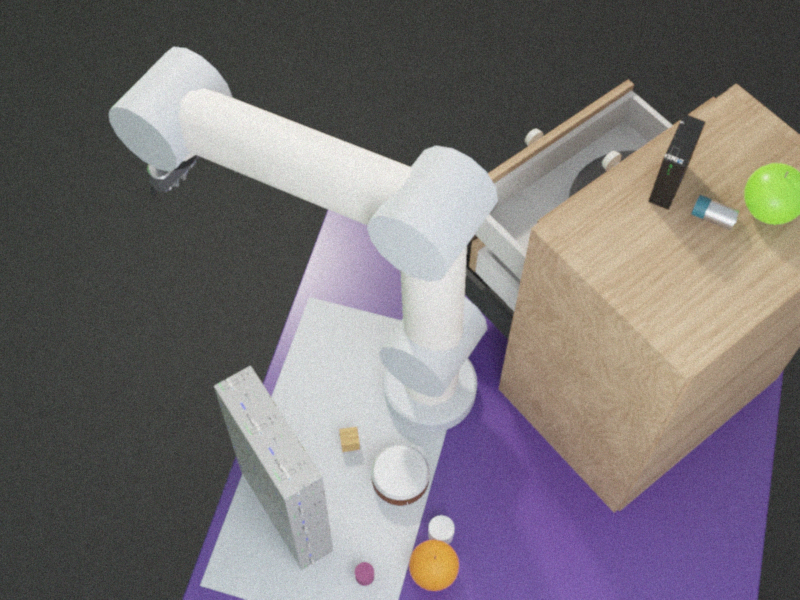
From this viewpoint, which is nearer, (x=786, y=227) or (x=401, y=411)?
(x=786, y=227)

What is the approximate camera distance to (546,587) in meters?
1.55

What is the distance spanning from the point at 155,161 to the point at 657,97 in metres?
1.78

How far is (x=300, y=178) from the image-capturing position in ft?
4.31

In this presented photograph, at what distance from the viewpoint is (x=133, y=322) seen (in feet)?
8.27

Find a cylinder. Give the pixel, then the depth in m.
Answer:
(441, 529), 1.559 m

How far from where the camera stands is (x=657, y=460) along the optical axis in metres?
1.49

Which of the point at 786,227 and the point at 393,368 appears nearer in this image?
the point at 786,227

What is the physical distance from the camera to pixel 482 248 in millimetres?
1540

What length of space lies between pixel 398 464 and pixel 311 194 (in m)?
0.47

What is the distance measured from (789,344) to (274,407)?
28.50 inches

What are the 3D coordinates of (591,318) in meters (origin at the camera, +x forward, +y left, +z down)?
(1.318, -0.229, 0.022)

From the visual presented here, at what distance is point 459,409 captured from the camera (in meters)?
1.65

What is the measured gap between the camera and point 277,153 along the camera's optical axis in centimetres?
132.1

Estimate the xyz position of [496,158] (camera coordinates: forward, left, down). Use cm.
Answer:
(276.2, -24.2, -35.5)

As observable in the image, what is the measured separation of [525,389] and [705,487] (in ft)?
1.00

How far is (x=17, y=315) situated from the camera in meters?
2.53

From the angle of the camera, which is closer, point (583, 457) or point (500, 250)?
point (500, 250)
